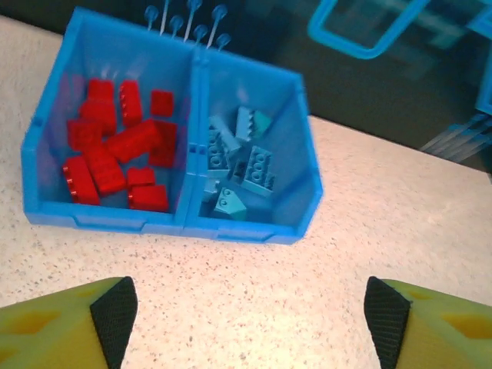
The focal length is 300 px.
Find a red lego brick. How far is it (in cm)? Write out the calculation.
Position in the image: (75, 171)
Edge pixels: (69, 186), (91, 178)
Apparent size = √((91 - 69)² + (186 - 178)²) = 23 px
True size ≈ 2.5 cm
Depth = focal length × true size / apparent size = 300 × 2.5 / 23 = 32.6 cm
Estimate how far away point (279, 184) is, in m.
0.435
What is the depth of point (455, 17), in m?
0.428
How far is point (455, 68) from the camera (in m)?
0.498
